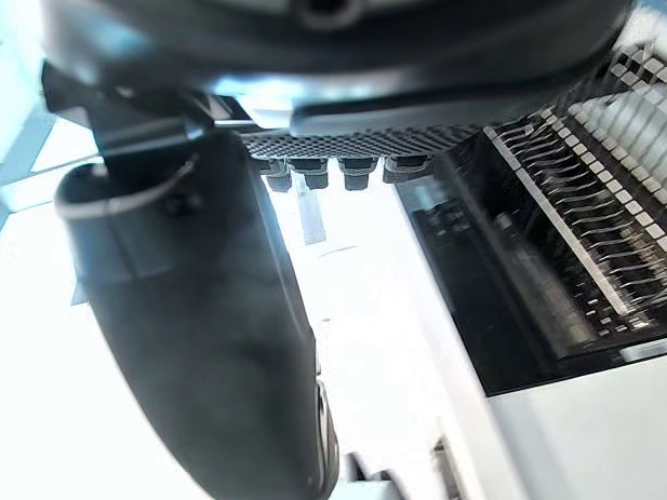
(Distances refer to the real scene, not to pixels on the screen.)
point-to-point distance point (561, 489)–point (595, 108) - 60.8 centimeters
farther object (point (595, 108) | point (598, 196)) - point (595, 108)
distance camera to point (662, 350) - 36.2 centimeters
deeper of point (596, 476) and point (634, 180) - point (634, 180)
